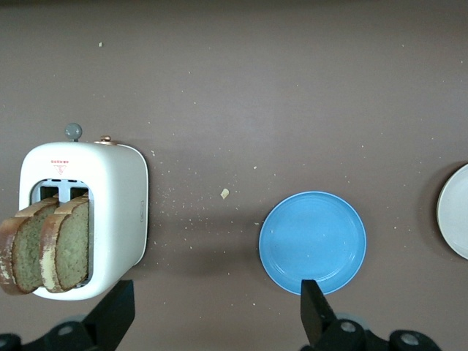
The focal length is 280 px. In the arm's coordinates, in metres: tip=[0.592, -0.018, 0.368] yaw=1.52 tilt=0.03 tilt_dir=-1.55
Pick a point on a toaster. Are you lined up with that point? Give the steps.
Toaster: pixel (104, 168)
Going straight down, the gripper lands at: (236, 193)
Error right in the image ~ -0.172 m
Error up in the image ~ 0.060 m
Image right, in the arm's axes = (cos(yaw), sin(yaw)) = (cos(1.52), sin(1.52)) = (0.051, 0.999)
Image up, in the arm's axes = (-sin(yaw), cos(yaw)) = (-0.999, 0.051)
Move = error right * image right + error up * image up = -0.172 * (0.051, 0.999) + 0.060 * (-0.999, 0.051) = (-0.069, -0.169) m
Goal = tip + move = (0.592, -0.018) + (-0.069, -0.169) = (0.523, -0.187) m
Distance to move = sqrt((-0.069)**2 + (-0.169)**2) = 0.183 m
Lined up (within 0.02 m)? 0.183 >= 0.02, so no
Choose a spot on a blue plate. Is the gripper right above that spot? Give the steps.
Blue plate: pixel (312, 235)
Going straight down, the gripper lands at: (236, 193)
Error right in the image ~ 0.143 m
Error up in the image ~ -0.082 m
Image right, in the arm's axes = (cos(yaw), sin(yaw)) = (cos(1.52), sin(1.52)) = (0.051, 0.999)
Image up, in the arm's axes = (-sin(yaw), cos(yaw)) = (-0.999, 0.051)
Move = error right * image right + error up * image up = 0.143 * (0.051, 0.999) + (-0.082) * (-0.999, 0.051) = (0.089, 0.139) m
Goal = tip + move = (0.592, -0.018) + (0.089, 0.139) = (0.681, 0.121) m
Distance to move = sqrt(0.089**2 + 0.139**2) = 0.165 m
Lined up (within 0.02 m)? 0.165 >= 0.02, so no
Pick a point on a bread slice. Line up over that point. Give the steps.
Bread slice: pixel (20, 230)
Going straight down, the gripper lands at: (236, 193)
Error right in the image ~ -0.242 m
Error up in the image ~ -0.006 m
Image right, in the arm's axes = (cos(yaw), sin(yaw)) = (cos(1.52), sin(1.52)) = (0.051, 0.999)
Image up, in the arm's axes = (-sin(yaw), cos(yaw)) = (-0.999, 0.051)
Move = error right * image right + error up * image up = -0.242 * (0.051, 0.999) + (-0.006) * (-0.999, 0.051) = (-0.006, -0.242) m
Goal = tip + move = (0.592, -0.018) + (-0.006, -0.242) = (0.586, -0.260) m
Distance to move = sqrt((-0.006)**2 + (-0.242)**2) = 0.242 m
Lined up before moving (within 0.02 m)? 0.242 >= 0.02, so no
